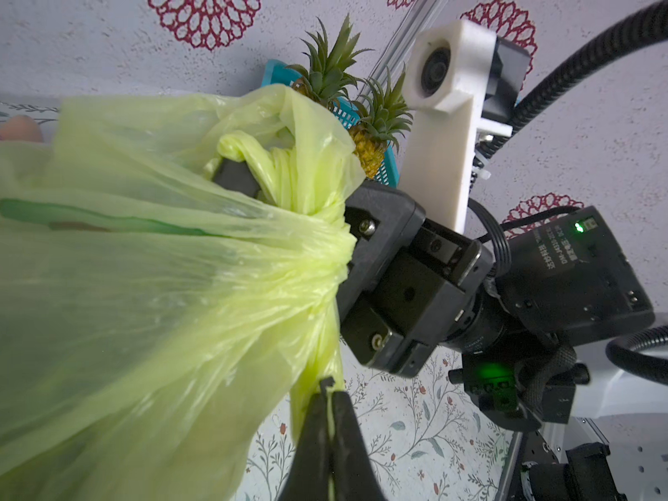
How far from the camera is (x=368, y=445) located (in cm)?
33.0

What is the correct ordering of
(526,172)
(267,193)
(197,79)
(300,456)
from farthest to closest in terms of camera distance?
(526,172) → (197,79) → (267,193) → (300,456)

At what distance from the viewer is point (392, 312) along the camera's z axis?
0.11m

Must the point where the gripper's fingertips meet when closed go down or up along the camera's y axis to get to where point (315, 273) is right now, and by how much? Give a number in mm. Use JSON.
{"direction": "up", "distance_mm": 43}

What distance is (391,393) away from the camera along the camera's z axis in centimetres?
38.2

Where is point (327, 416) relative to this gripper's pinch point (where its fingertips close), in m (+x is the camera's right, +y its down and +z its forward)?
(-0.003, -0.006, -0.016)

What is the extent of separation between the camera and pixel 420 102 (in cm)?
12.7

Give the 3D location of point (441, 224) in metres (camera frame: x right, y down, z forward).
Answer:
(0.048, -0.011, 0.126)

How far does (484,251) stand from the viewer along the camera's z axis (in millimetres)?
103

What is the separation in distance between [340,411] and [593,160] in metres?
0.68

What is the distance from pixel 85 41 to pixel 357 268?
469 mm

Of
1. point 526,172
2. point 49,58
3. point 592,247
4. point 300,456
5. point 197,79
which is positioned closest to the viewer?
point 300,456

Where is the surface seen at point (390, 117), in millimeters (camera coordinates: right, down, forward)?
(89, -194, 435)

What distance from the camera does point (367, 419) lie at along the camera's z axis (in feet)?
1.13

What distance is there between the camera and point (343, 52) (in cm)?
40.0

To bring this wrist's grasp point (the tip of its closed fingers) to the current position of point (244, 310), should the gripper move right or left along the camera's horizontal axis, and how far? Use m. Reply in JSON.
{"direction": "left", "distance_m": 0.027}

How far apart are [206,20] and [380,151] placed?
12.44 inches

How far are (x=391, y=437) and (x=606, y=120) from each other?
61.2cm

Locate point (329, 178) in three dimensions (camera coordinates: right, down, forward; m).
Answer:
(-0.002, -0.024, 0.101)

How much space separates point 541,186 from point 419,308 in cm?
63.4

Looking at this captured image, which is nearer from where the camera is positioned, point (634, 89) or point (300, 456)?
point (300, 456)

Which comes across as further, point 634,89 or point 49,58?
point 634,89

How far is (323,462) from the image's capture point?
6.6 centimetres

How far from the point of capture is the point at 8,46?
0.31 m

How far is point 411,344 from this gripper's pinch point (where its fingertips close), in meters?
0.04

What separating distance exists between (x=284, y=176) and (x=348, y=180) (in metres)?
0.02

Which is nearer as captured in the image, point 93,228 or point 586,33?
point 93,228
